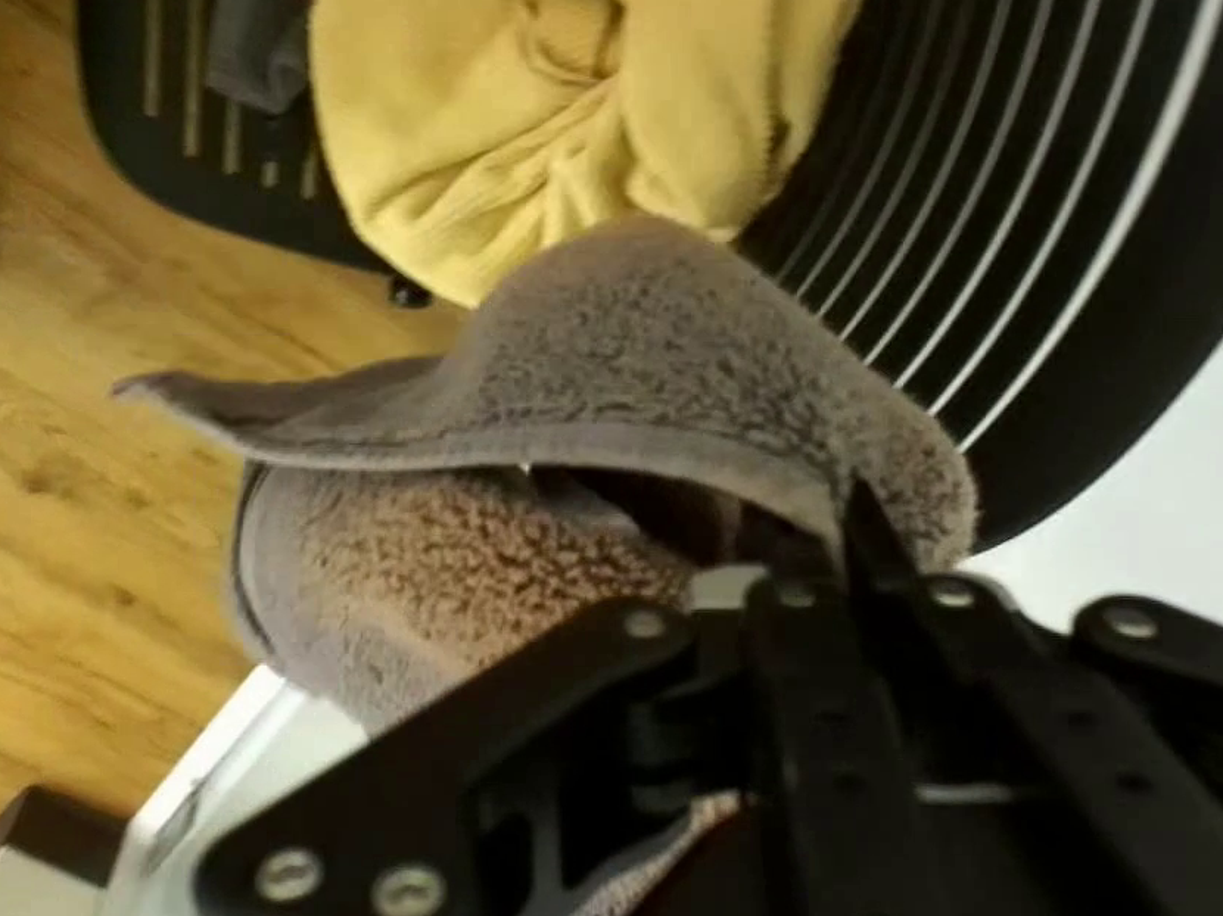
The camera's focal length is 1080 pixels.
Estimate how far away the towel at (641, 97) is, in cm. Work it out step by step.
True size ≈ 31.0 cm
Endpoints: (314, 97), (822, 97)
Size in pixels = 822 − 314 = 508 px
Depth = focal length × true size / size in pixels = 1080 × 31.0 / 508 = 65.9 cm
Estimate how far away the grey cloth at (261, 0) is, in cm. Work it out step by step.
True size ≈ 5.6 cm
Endpoints: (215, 0), (307, 0)
Size in pixels = 307 − 215 = 92 px
Depth = focal length × true size / size in pixels = 1080 × 5.6 / 92 = 65.7 cm
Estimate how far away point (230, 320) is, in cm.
127.6
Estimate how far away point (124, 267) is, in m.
1.238
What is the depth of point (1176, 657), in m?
0.114
